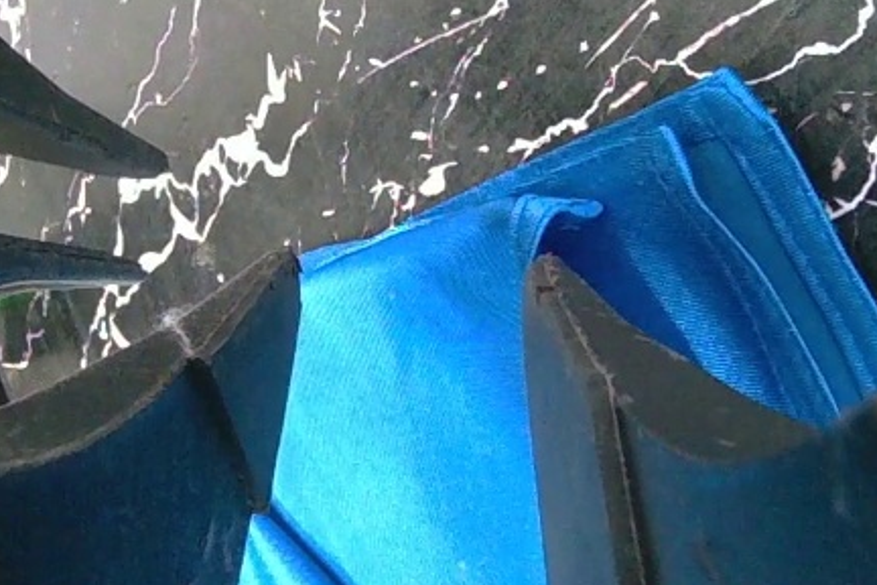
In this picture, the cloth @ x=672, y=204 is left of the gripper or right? right
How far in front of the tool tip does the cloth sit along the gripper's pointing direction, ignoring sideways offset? approximately 0.009m
